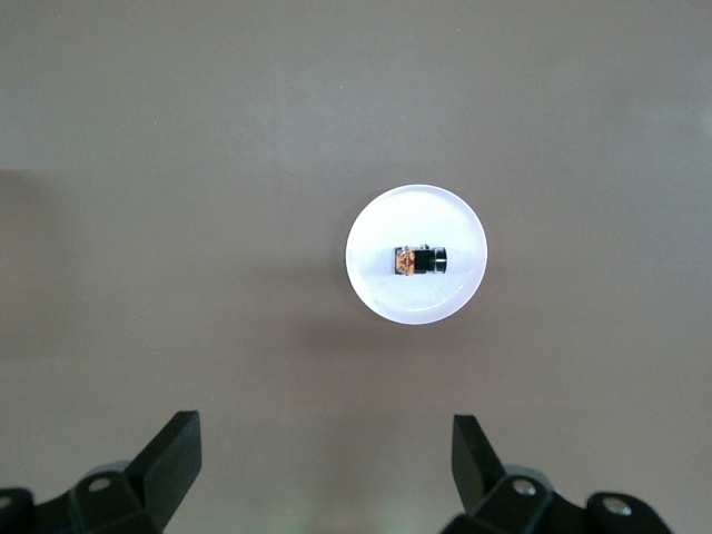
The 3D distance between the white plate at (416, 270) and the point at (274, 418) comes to 29.9 centimetres.
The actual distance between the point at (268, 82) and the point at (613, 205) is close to 47.9 centimetres.
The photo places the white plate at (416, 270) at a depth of 55.8 centimetres.
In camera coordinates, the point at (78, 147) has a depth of 54.9 centimetres.
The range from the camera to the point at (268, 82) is 53.8 centimetres.
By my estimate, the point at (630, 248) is 58.4 centimetres from the camera.
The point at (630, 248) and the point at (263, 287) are 50.4 centimetres apart.
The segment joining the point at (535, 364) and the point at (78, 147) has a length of 68.3 centimetres.
